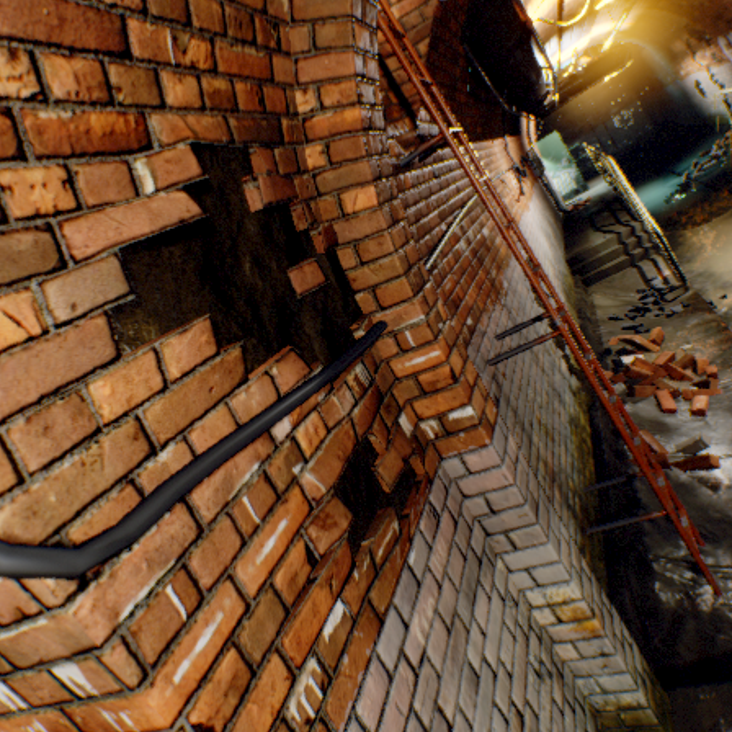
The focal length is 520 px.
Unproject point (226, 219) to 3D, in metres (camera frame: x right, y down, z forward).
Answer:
(-0.36, -0.38, 1.31)

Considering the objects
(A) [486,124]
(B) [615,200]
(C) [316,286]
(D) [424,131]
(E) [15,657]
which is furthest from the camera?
(B) [615,200]

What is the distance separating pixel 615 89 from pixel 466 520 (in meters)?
24.1

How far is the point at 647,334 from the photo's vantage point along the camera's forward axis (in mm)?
7031

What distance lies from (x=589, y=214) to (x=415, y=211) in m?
11.2

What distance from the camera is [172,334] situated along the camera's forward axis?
1.03 meters

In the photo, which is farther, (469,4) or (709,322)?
(709,322)

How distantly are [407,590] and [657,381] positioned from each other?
5027 millimetres

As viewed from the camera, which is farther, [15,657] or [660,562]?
[660,562]

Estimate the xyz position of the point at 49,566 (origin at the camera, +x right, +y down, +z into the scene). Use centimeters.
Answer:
(-44, 28, 73)

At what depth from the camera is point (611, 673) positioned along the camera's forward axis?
88.4 inches

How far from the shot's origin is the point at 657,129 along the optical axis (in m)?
20.8

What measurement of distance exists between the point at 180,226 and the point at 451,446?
1.36m

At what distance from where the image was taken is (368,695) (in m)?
1.29

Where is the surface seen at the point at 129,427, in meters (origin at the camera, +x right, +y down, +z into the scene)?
(-0.44, 0.11, 0.95)

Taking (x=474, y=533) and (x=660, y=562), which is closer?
(x=474, y=533)

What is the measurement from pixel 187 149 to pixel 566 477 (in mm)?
3183

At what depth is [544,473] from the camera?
10.5 ft

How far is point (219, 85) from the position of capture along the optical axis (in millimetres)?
1311

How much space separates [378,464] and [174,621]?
2.71ft

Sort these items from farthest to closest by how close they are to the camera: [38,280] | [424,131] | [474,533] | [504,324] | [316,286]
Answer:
1. [504,324]
2. [424,131]
3. [474,533]
4. [316,286]
5. [38,280]

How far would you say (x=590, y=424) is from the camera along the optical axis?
4.90m

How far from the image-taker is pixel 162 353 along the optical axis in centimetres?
101
